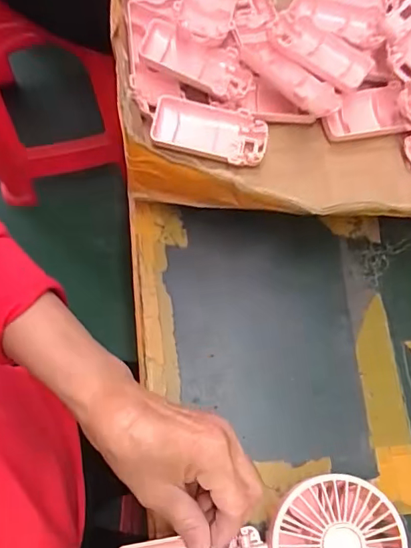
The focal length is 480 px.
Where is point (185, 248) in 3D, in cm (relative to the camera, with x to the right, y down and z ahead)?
(-1.7, -1.5, 41.8)

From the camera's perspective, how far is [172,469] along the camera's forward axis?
25.9cm

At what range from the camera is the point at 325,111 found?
43.5 centimetres

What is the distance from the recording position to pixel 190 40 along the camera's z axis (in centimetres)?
45.7

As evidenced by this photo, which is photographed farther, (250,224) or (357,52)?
(357,52)

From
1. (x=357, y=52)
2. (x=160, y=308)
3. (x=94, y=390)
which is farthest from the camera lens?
(x=357, y=52)

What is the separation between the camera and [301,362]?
0.374 m

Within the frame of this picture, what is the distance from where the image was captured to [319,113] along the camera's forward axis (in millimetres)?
437

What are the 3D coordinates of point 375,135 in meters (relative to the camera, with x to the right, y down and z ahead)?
(0.150, -0.112, 0.458)

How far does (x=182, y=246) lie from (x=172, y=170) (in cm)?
7.1

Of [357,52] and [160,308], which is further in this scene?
[357,52]

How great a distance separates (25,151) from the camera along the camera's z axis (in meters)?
1.144

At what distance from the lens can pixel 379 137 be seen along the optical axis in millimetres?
457

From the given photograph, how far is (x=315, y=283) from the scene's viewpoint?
0.403m

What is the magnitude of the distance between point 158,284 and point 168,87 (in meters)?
0.177

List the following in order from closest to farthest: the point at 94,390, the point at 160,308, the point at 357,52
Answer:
the point at 94,390 → the point at 160,308 → the point at 357,52

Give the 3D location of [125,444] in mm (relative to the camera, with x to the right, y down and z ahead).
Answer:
(-47, 103, 266)

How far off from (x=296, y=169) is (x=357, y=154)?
0.058 metres

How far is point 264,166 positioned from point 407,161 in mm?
126

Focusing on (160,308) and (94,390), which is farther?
(160,308)

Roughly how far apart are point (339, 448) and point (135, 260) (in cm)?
22.3

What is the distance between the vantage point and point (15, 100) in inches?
52.90

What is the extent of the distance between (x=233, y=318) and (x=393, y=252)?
0.150 m
